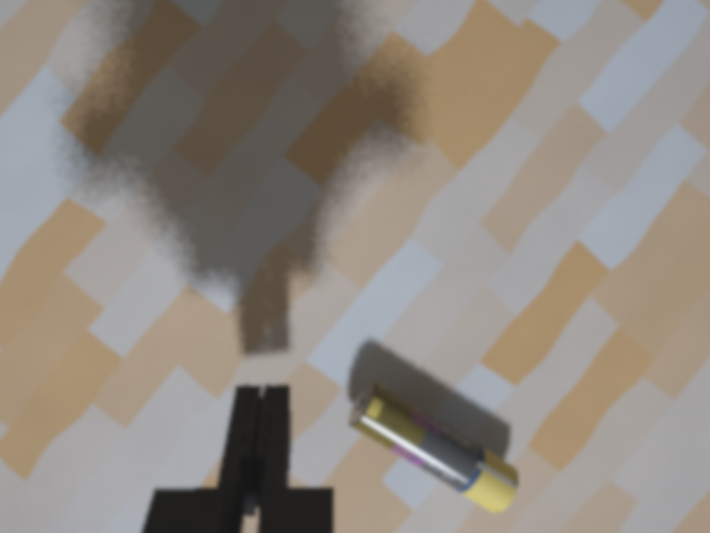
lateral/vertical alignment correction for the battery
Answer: 4.6 cm right, 1.6 cm down
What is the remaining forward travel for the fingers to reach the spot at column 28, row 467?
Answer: 0.7 cm
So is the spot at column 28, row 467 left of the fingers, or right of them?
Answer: left
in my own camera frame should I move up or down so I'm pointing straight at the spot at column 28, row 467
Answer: down
